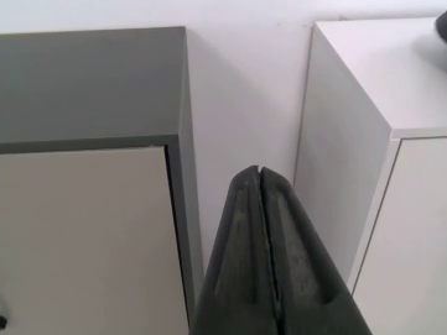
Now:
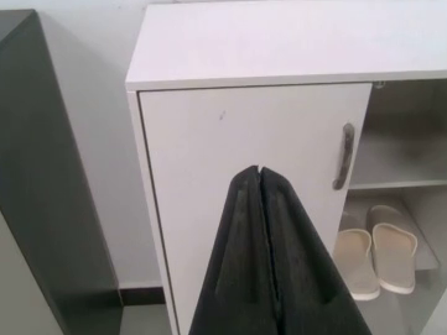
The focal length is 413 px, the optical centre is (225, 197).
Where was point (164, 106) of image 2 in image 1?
[423, 157]
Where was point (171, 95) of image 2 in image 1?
[437, 145]
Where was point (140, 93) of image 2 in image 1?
[404, 141]
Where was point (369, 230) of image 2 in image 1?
out of view
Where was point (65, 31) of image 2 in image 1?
[211, 51]
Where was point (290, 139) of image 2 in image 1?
out of view
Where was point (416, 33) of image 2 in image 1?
out of view
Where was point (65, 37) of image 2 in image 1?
[209, 58]
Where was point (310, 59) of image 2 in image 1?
out of view
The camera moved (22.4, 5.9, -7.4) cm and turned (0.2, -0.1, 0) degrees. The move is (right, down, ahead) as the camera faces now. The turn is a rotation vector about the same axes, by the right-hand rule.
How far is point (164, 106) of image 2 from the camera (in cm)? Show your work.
Match in image 1: (423, 157)
Lens distortion: small
With the camera's turn undone = (423, 157) rotated by (-0.2, 0.1, 0) degrees = (424, 158)
Parallax in x = 424 - 164 = 260 px
Pixels from centre = 424 - 225 = 199 px
Depth = (focal length * move right - pixels from centre * move ahead) / parallax = (413 * 22.4 - 199 * (-7.4)) / 260 = (9251.2 - (-1472.6)) / 260 = 10723.8 / 260 = 41.2 cm
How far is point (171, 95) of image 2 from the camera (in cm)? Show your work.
Match in image 1: (437, 145)
Lens distortion: small
With the camera's turn undone = (437, 145) rotated by (-0.2, 0.1, 0) degrees = (438, 146)
Parallax in x = 438 - 171 = 267 px
Pixels from centre = 438 - 225 = 213 px
Depth = (focal length * move right - pixels from centre * move ahead) / parallax = (413 * 22.4 - 213 * (-7.4)) / 267 = (9251.2 - (-1576.2)) / 267 = 10827.4 / 267 = 40.6 cm
